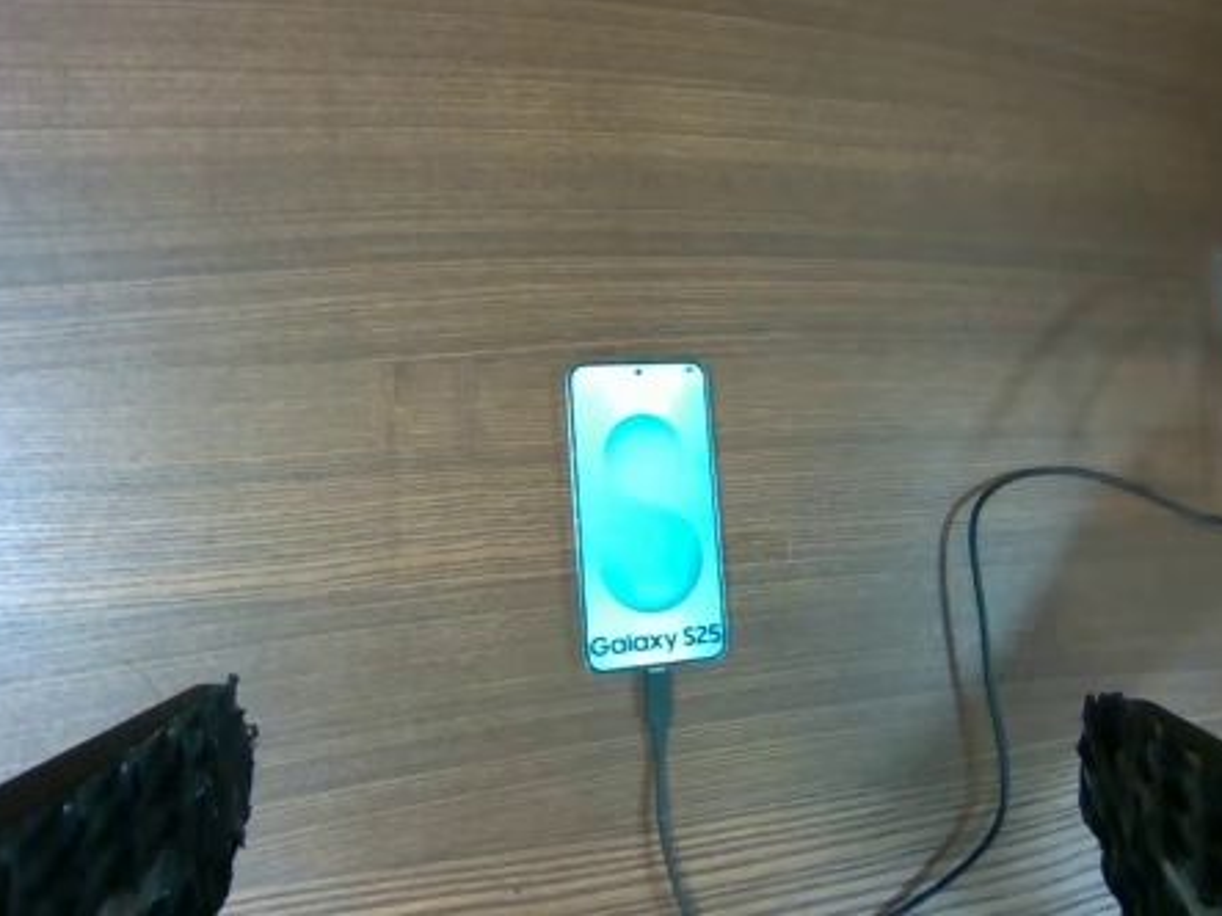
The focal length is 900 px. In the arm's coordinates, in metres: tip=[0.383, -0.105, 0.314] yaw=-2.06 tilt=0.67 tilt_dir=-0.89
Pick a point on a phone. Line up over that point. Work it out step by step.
Phone: at (641, 404)
Going straight down, the gripper lands at: (468, 598)
Offset right in the picture ≈ 0.077 m
Offset up in the picture ≈ 0.093 m
Picture right, in the arm's axes = (cos(yaw), sin(yaw)) = (cos(-2.06), sin(-2.06)) = (-0.470, -0.883)
Picture up, in the arm's axes = (-sin(yaw), cos(yaw)) = (0.883, -0.470)
Move = offset right × picture right + offset up × picture up = 0.077 × (-0.470, -0.883) + 0.093 × (0.883, -0.470) = (0.046, -0.112) m
Goal = tip + move = (0.383, -0.105) + (0.046, -0.112) = (0.429, -0.217) m
Length of the move = √(0.046² + (-0.112)²) = 0.121 m
Lined up before the move (within 0.02 m)? 0.121 ≥ 0.02, so no
